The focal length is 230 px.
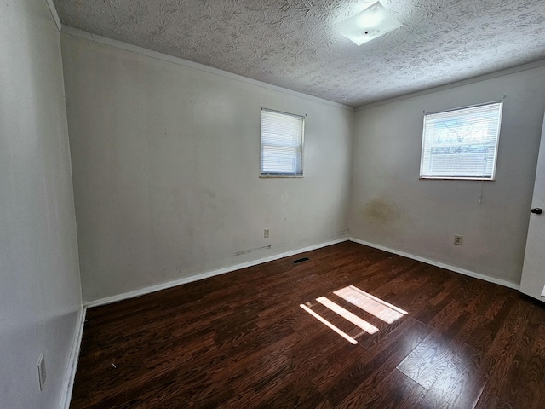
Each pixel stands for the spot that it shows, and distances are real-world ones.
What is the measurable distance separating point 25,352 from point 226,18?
2.20m

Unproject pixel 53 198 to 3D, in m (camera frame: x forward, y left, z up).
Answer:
(1.37, 1.29, 0.03)

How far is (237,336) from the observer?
1.78 m

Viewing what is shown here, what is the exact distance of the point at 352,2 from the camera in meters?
1.55

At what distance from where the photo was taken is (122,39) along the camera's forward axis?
2039 mm

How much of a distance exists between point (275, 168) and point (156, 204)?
1608 mm

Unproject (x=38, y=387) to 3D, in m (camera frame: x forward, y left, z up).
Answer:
(0.93, 0.94, -0.73)

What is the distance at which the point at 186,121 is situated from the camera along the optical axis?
8.09 feet

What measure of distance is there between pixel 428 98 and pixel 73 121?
13.3 feet

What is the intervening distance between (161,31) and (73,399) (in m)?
2.58

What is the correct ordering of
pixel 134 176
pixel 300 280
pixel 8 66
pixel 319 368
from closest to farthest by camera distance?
1. pixel 8 66
2. pixel 319 368
3. pixel 134 176
4. pixel 300 280

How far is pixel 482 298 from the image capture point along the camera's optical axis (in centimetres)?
236

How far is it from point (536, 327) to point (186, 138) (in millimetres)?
3593

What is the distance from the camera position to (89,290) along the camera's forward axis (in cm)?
212

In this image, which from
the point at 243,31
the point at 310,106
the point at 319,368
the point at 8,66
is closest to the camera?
the point at 8,66

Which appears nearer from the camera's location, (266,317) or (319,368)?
(319,368)

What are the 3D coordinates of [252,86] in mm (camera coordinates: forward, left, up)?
(2910, 251, 1479)

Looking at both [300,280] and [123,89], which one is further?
[300,280]

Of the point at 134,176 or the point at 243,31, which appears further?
the point at 134,176

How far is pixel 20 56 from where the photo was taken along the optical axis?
3.34ft

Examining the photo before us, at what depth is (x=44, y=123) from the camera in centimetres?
133

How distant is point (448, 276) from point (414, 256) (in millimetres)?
597

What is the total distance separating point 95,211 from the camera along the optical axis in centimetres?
208
